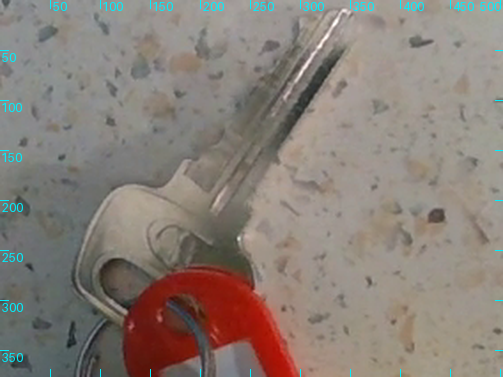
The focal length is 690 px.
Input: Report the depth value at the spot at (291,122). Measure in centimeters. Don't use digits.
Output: nine centimetres
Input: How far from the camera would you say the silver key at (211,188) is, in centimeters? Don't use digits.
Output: ten centimetres
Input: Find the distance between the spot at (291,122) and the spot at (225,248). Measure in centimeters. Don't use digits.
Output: two centimetres
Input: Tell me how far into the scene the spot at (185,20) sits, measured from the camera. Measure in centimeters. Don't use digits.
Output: ten centimetres
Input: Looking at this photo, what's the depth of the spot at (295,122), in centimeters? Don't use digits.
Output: nine centimetres
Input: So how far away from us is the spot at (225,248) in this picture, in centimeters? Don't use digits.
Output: ten centimetres
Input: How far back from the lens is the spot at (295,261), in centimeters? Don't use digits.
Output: nine centimetres
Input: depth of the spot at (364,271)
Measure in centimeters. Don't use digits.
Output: nine centimetres
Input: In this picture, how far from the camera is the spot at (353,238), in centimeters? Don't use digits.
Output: nine centimetres
